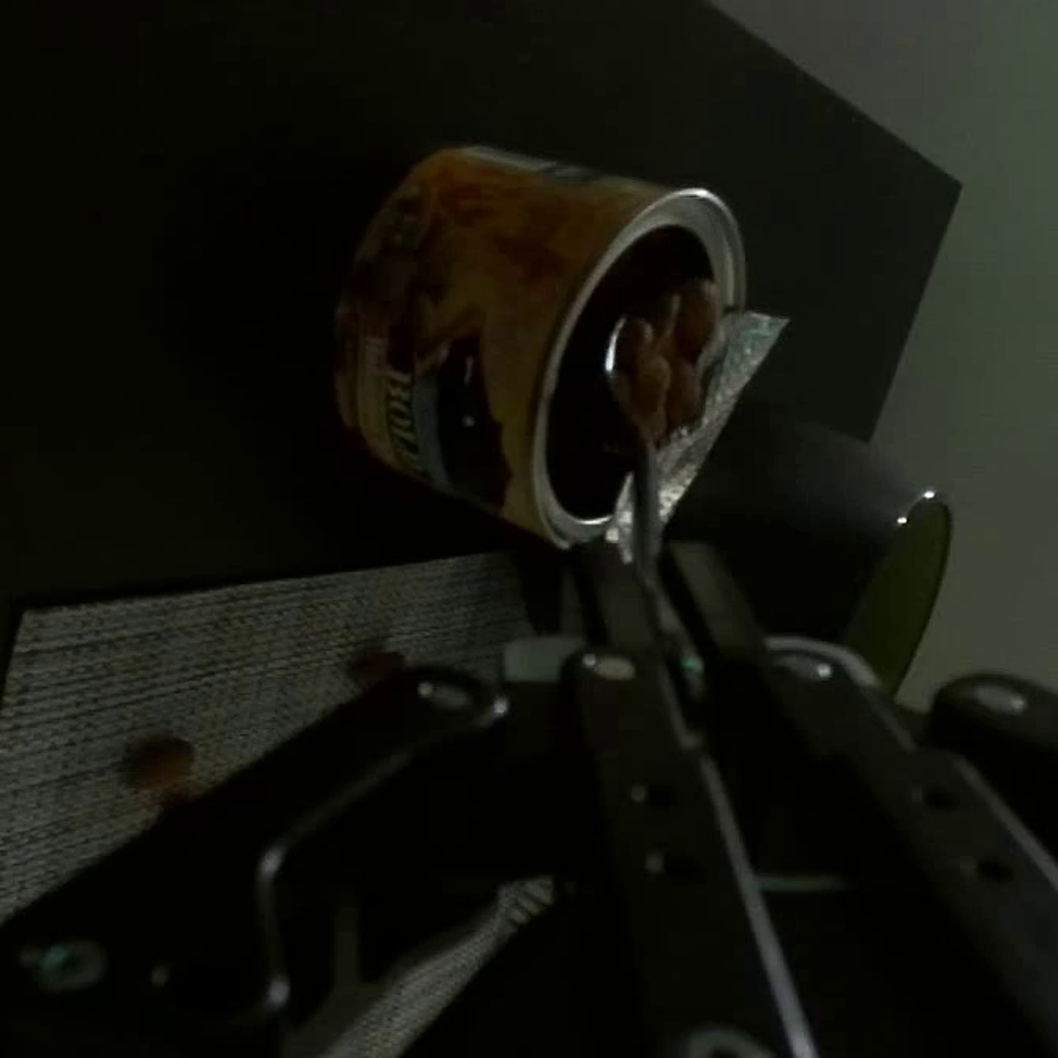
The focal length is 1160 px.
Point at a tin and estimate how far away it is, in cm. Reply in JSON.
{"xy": [457, 332], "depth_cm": 23.5}
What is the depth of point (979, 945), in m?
0.079
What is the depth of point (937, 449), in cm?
68.8
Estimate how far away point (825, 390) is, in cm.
52.1
